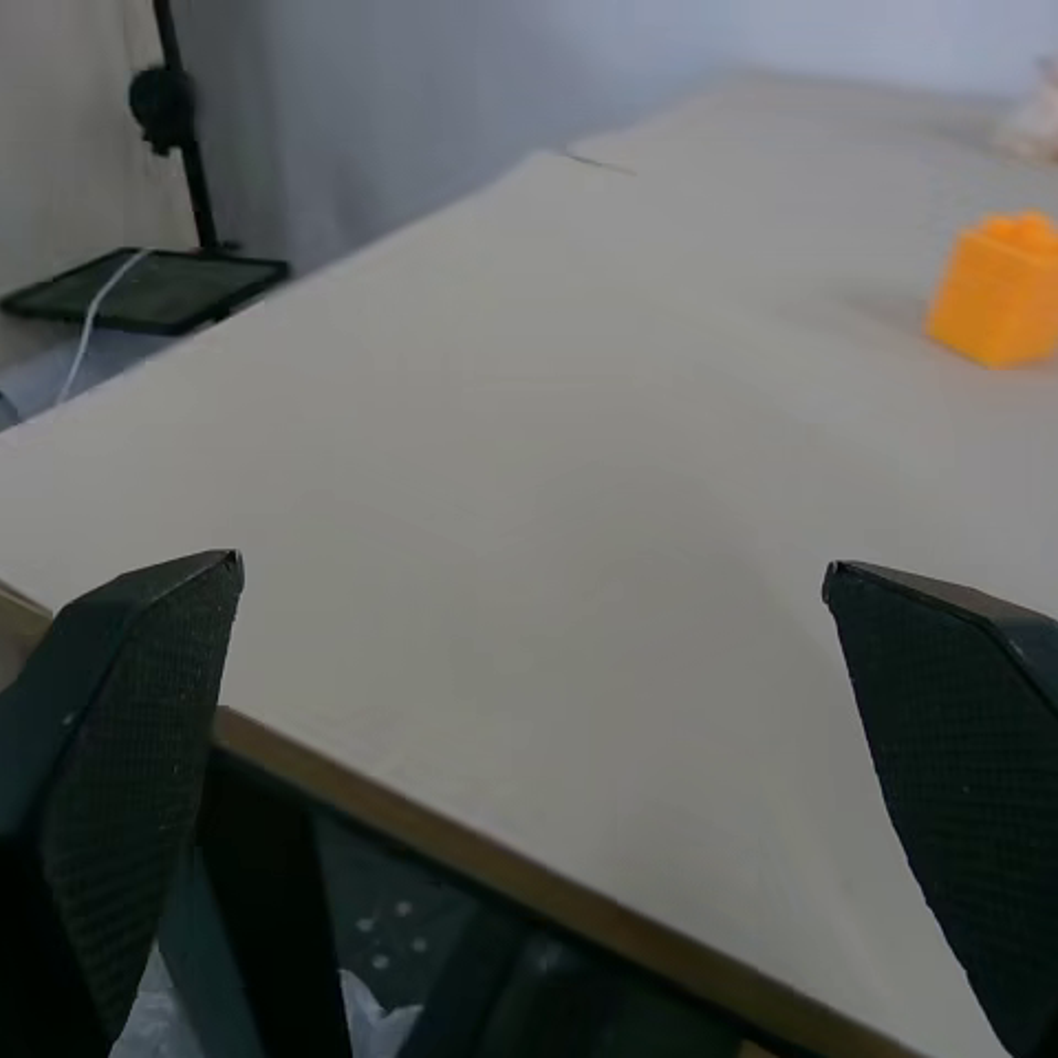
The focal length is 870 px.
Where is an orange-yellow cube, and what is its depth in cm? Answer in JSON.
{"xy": [1015, 287], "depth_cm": 30.6}
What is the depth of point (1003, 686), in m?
0.071
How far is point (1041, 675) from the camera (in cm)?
6.8
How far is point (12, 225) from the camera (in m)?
0.811
